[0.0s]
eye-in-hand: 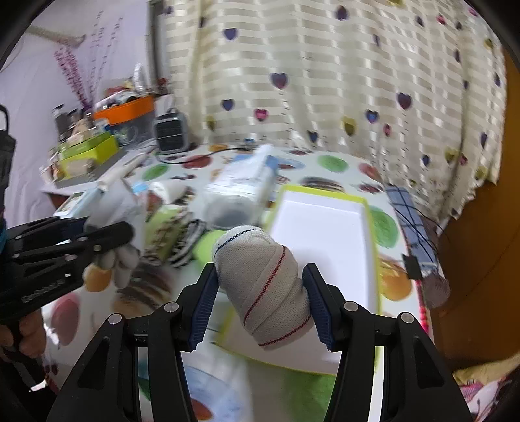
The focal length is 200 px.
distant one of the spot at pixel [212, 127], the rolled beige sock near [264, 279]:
the spot at pixel [212, 127]
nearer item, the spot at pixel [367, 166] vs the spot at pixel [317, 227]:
the spot at pixel [317, 227]
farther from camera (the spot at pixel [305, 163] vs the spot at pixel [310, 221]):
the spot at pixel [305, 163]
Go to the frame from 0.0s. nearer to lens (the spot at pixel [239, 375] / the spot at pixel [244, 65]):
the spot at pixel [239, 375]
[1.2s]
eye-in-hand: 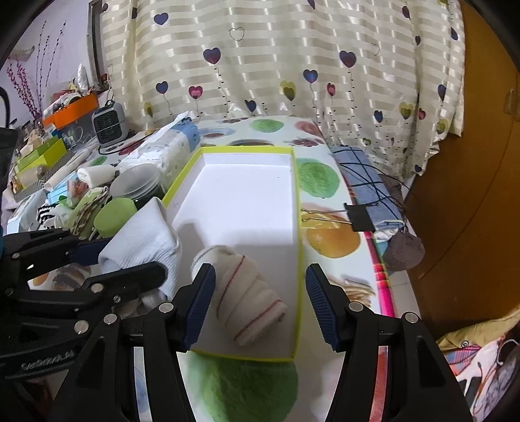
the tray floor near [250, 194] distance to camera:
26cm
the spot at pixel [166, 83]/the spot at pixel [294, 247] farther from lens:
the spot at pixel [166, 83]
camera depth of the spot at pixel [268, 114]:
62cm
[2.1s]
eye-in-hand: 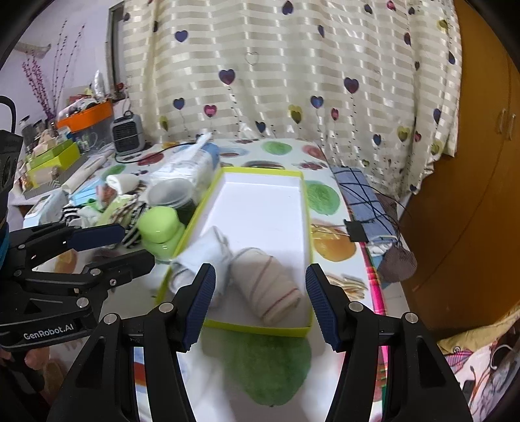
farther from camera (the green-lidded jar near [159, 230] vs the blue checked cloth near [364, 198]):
the blue checked cloth
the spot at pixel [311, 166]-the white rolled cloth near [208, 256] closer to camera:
the white rolled cloth near [208, 256]
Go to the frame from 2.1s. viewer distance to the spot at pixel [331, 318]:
7cm
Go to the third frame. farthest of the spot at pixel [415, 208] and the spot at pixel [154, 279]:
the spot at pixel [415, 208]
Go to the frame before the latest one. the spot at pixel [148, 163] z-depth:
23cm
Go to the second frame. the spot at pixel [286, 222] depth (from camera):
23cm
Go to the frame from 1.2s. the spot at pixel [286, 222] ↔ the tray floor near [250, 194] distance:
7cm
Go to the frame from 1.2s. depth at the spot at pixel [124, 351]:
5cm
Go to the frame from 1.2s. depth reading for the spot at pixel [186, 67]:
49cm
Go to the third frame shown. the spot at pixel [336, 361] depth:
14cm
